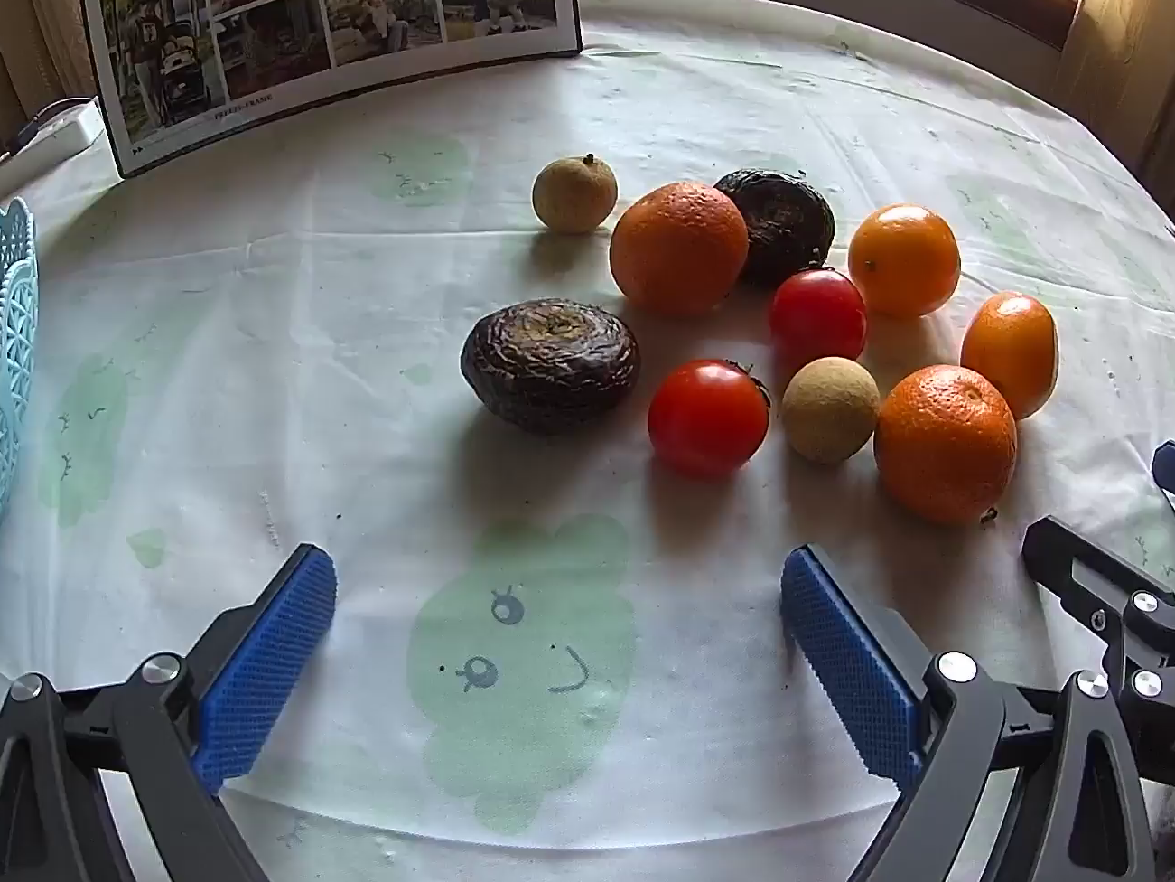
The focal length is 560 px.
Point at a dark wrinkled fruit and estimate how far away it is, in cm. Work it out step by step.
Position in the image: (547, 365)
Endpoints: (474, 389), (633, 336)
Span in pixels = √((633 − 474)² + (389 − 336)²) = 168 px
Physical span ≈ 3.9 cm
Distance = focal length × physical span / span in pixels = 560 × 3.9 / 168 = 13.0 cm
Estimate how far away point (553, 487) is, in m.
0.124
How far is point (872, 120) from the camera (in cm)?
25.3
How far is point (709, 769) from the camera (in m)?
0.087
